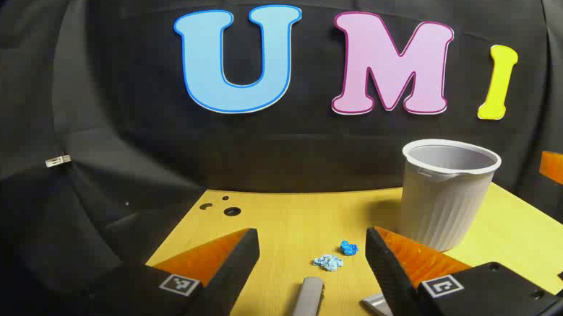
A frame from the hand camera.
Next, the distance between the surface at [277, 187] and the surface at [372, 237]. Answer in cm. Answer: 55.1
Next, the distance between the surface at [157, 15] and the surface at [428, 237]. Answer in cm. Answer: 89.3
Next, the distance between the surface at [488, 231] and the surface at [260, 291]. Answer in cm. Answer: 55.2
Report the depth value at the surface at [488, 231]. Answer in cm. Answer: 37.8
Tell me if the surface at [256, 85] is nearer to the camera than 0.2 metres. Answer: no
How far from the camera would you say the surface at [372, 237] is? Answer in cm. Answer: 12.8
